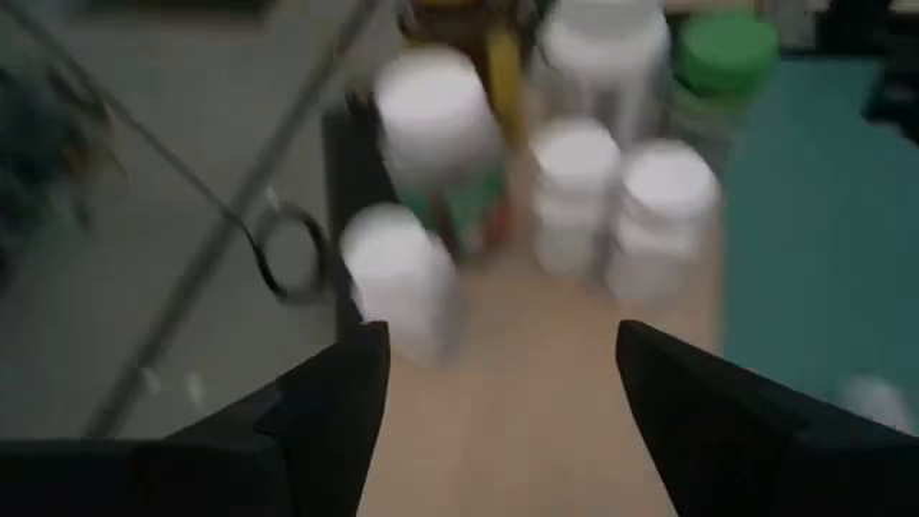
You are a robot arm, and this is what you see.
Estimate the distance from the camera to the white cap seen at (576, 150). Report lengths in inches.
8.7
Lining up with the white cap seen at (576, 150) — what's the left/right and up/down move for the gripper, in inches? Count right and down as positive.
1.7, -1.2
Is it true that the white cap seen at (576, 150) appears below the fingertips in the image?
Nope.
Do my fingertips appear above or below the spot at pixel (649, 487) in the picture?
Above.
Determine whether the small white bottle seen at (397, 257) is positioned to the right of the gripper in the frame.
Nope.
